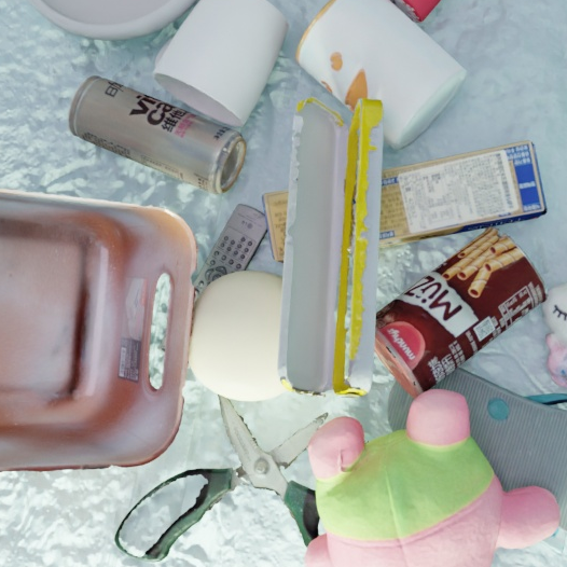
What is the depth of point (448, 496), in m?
0.738
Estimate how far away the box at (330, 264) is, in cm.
68.7
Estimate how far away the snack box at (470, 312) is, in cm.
71.9
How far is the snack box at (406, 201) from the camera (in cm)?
75.2
